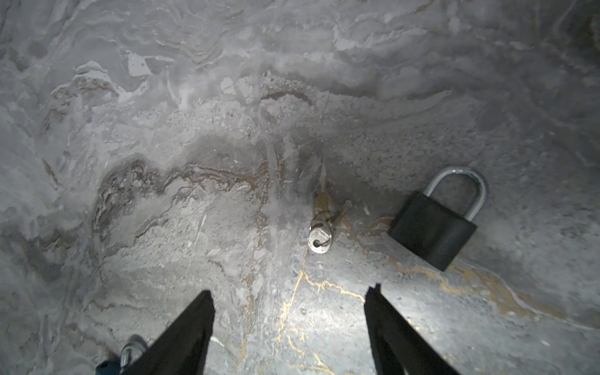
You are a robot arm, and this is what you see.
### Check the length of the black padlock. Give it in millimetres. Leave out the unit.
52

